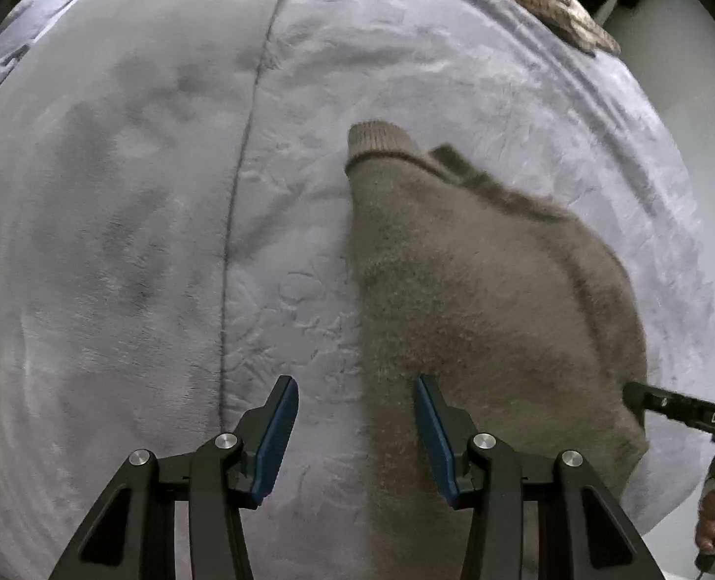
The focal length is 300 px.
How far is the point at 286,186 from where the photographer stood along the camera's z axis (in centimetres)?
16.8

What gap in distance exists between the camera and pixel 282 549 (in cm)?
11.8

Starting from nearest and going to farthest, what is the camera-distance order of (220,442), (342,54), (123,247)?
(220,442) → (123,247) → (342,54)

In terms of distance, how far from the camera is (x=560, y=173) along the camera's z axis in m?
0.213

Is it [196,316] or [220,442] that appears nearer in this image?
[220,442]

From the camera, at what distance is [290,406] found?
10.8 centimetres

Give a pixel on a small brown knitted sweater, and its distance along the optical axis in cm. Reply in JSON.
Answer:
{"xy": [492, 303], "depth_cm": 13.7}

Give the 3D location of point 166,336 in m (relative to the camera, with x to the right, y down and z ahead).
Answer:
(-0.096, 0.022, 0.130)

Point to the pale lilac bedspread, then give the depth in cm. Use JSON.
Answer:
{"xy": [132, 239], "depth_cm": 12.9}

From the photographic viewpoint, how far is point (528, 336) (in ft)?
0.446

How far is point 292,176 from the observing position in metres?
0.170

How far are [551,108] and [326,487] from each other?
394 mm

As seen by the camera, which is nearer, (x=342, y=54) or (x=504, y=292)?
(x=504, y=292)

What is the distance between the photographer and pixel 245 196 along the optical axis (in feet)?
0.529

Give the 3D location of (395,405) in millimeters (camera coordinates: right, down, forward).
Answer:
(17, 50, 125)

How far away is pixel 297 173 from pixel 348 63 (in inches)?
4.70

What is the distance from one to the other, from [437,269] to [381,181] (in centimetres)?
5.2

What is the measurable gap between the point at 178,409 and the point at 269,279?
84 millimetres

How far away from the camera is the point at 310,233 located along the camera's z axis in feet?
0.542
